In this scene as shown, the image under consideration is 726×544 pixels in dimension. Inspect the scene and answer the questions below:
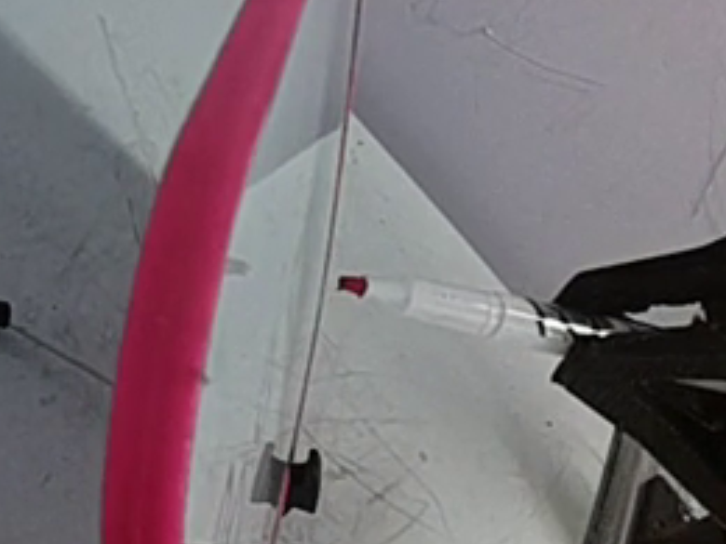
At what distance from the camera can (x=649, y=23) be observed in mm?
655

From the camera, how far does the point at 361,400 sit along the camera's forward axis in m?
0.52

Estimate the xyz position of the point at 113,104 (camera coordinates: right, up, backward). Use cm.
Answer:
(-13.9, 9.3, -51.2)

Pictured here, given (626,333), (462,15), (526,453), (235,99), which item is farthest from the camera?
(462,15)

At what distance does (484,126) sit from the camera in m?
0.72

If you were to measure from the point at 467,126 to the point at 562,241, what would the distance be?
0.12 m

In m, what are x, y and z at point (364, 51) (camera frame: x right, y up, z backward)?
(0.003, 0.171, -0.733)

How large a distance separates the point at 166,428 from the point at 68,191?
1.319 feet

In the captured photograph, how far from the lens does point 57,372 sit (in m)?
0.38

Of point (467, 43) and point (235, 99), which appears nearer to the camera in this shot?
point (235, 99)

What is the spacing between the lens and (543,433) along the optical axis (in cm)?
63.6

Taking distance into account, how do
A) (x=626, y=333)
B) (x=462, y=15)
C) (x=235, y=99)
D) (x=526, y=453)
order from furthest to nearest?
(x=462, y=15) → (x=526, y=453) → (x=626, y=333) → (x=235, y=99)

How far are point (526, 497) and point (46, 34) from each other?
15.77 inches

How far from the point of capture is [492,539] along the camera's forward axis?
1.741ft

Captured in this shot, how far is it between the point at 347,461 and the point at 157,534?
412 millimetres

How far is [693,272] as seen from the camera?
0.704 feet

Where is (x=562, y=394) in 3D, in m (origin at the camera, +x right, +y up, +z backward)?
(0.147, -0.091, -0.689)

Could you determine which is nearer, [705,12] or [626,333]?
[626,333]

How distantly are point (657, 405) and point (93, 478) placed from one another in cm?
23.6

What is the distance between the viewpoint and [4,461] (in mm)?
337

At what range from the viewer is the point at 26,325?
38.2 centimetres

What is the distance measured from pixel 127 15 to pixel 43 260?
9.15 inches
